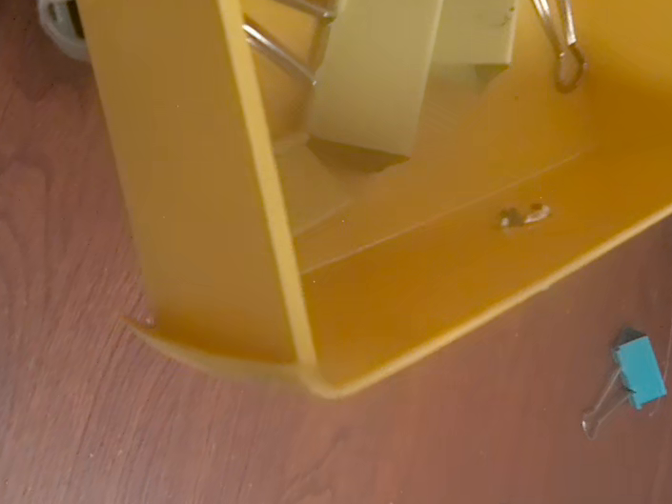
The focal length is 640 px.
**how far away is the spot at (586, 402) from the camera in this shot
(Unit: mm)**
469

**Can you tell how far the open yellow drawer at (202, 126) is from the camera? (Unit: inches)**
4.5

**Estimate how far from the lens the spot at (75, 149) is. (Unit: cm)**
24.6

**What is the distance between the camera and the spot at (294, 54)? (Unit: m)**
0.200

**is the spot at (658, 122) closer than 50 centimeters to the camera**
Yes

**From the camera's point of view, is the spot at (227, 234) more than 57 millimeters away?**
Yes

